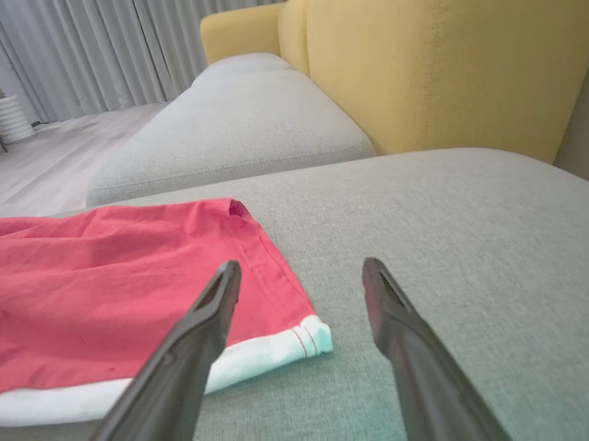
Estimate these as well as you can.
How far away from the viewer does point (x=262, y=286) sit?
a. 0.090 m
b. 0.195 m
b. 0.195 m

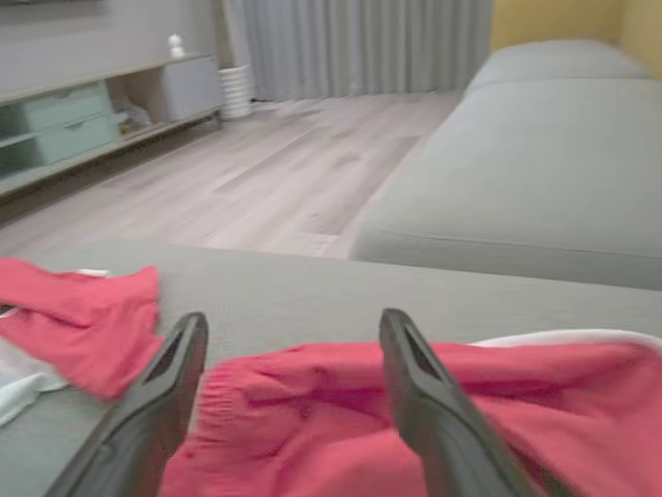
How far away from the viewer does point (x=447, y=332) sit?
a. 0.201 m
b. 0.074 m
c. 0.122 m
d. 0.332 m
d. 0.332 m

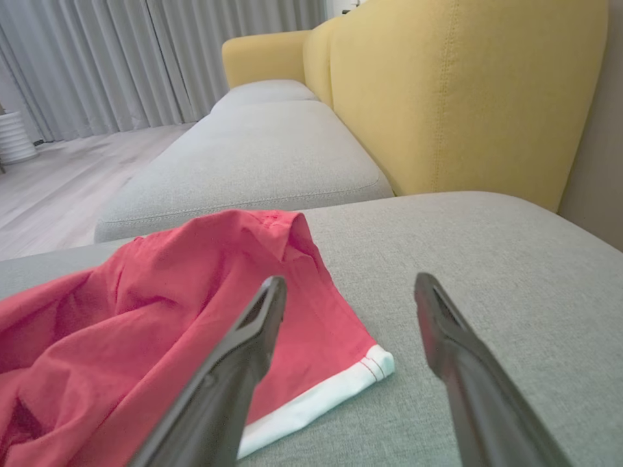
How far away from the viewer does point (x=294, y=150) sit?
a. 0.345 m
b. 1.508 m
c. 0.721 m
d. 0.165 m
c. 0.721 m

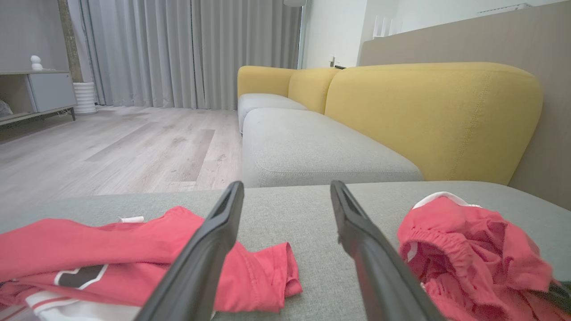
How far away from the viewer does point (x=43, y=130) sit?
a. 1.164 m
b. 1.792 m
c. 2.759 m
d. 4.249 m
b. 1.792 m

